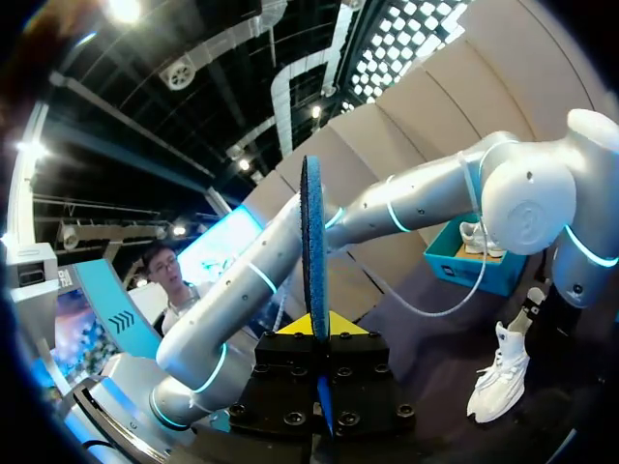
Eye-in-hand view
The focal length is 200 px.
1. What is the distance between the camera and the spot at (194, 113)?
I'd say 3.19 meters.
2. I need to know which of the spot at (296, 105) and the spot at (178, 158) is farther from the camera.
The more distant is the spot at (296, 105).
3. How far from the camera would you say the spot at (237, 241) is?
Its depth is about 1.73 meters.
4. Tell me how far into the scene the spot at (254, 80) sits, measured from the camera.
Around 3.52 meters.
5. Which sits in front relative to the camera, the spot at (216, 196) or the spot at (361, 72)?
The spot at (361, 72) is closest.
